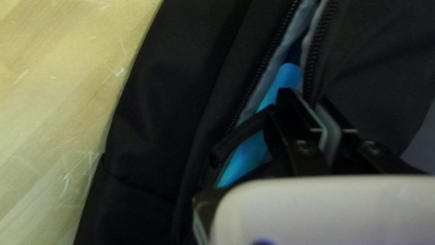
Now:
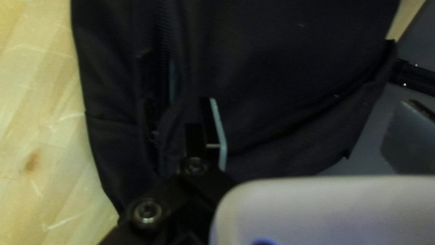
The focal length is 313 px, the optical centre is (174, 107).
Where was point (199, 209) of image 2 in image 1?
on the gripper
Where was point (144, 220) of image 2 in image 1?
on the gripper
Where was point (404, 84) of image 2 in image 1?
hidden
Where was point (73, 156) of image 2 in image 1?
out of view
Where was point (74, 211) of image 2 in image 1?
out of view
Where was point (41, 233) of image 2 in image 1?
out of view
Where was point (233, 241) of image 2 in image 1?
on the gripper
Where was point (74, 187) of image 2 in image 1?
out of view
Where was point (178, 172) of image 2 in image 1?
on the gripper
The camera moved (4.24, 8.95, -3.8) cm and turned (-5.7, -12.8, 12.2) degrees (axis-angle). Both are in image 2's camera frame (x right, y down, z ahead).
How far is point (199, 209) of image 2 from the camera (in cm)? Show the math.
Match in image 1: it moves with the camera, so can't triangulate
Depth ~ 11.0 cm
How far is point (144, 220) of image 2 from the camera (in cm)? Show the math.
Match in image 1: it moves with the camera, so can't triangulate
Depth ~ 9.8 cm
